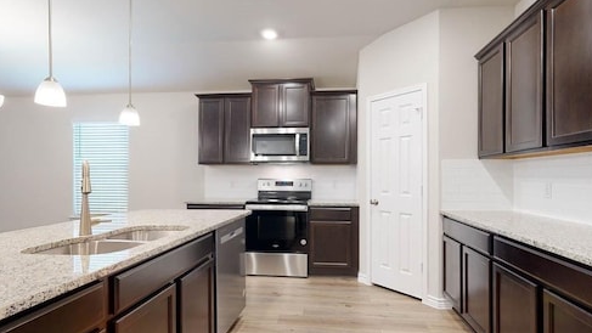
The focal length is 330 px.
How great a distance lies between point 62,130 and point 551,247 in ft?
21.1

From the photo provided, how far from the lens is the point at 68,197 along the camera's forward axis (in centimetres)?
543

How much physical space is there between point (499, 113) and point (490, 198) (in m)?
0.80

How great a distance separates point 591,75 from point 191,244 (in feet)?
7.57

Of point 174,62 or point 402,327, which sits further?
point 174,62

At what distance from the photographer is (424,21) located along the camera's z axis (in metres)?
3.18

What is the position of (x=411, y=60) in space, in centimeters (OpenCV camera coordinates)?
(115, -106, 330)

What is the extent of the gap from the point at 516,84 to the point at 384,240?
1909 millimetres

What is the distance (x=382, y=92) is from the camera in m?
3.60

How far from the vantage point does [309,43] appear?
12.7ft

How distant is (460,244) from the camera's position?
256 cm

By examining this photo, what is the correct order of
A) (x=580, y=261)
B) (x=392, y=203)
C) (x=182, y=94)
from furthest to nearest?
(x=182, y=94) → (x=392, y=203) → (x=580, y=261)

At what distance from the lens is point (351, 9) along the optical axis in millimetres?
3102

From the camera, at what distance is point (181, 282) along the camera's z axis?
177cm

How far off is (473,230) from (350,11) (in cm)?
221

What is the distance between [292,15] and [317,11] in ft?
0.84

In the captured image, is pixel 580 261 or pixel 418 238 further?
pixel 418 238

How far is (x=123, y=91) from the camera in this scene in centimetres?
534

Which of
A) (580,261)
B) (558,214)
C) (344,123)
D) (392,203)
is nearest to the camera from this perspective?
(580,261)

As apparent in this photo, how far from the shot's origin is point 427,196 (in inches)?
121

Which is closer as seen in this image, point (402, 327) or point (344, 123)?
point (402, 327)

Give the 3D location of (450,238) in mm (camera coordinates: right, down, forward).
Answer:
(1325, 620, 2783)

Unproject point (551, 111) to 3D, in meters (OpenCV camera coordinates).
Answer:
(1.57, -0.34, 2.00)
